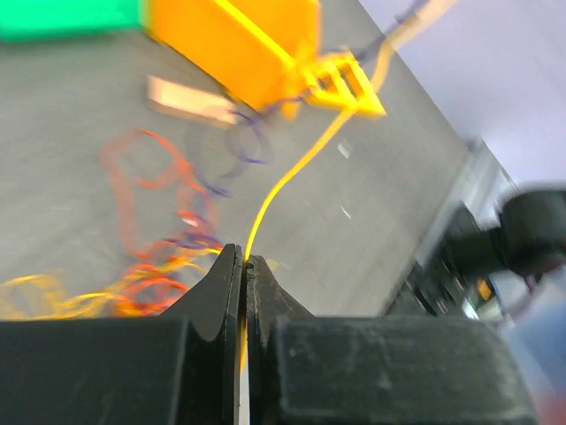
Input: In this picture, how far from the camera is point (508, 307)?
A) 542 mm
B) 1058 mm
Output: A
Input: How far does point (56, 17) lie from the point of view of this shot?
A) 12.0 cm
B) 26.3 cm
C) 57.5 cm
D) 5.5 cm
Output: B
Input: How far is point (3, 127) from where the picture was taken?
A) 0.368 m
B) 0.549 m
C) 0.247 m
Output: C
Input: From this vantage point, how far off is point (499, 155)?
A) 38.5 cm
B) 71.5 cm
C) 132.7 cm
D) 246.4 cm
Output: B
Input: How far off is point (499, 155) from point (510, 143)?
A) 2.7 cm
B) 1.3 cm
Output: A
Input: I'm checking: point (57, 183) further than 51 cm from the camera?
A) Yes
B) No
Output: B
